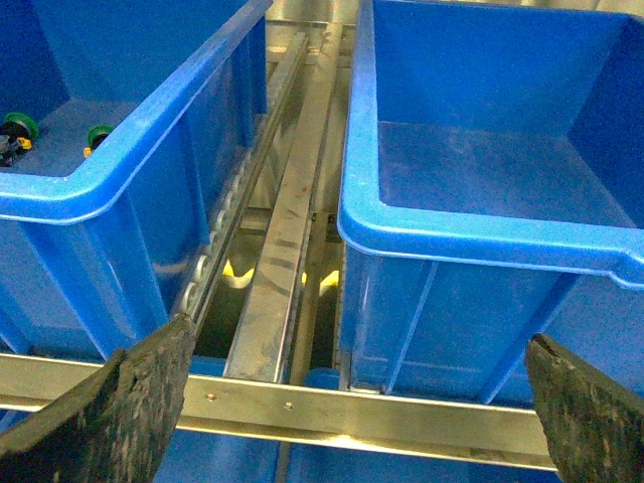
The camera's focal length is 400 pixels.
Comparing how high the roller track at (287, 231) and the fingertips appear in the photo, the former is higher.
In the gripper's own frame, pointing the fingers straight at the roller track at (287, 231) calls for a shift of 1.7 inches left and 4.6 inches down.
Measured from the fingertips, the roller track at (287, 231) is 11.7 inches away.
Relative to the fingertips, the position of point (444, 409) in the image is lower.
